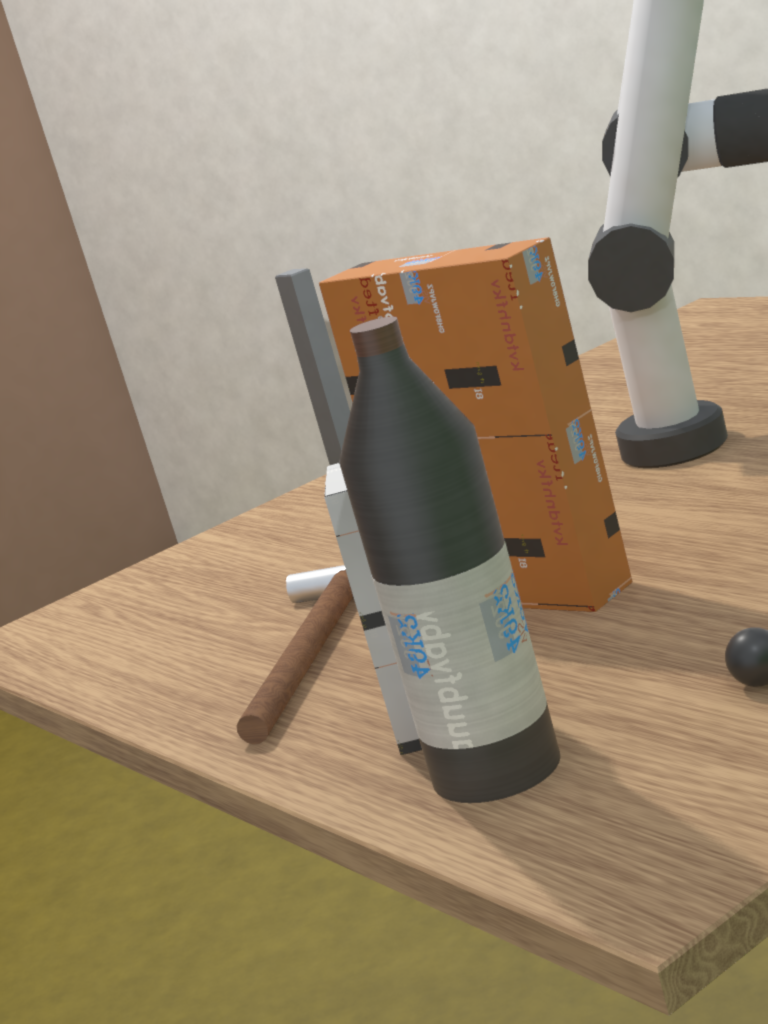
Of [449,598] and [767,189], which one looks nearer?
[449,598]

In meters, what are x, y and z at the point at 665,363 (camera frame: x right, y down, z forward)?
(0.273, -0.144, 1.579)

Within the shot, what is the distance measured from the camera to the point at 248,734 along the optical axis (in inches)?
48.31

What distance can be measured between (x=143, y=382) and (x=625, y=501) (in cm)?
341.6

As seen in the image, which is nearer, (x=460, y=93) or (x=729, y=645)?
(x=729, y=645)

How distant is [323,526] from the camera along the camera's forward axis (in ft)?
5.616

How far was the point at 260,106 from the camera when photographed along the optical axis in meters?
4.202

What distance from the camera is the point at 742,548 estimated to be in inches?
52.75

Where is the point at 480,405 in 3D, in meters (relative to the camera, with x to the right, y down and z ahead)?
(0.076, -0.084, 1.285)

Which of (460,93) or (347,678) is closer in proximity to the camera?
(347,678)

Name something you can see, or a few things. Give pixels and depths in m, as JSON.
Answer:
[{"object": "hammer", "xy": [298, 649], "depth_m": 1.327}, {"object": "bottle", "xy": [443, 578], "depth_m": 1.001}]

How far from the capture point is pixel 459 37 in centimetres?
383.8

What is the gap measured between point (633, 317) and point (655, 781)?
66.1 centimetres

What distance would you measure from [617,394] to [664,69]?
48.6 cm

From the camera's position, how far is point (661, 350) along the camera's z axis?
1575 millimetres

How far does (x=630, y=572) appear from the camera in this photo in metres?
1.331

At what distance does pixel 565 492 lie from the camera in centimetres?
126.5

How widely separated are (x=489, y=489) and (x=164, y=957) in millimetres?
1902
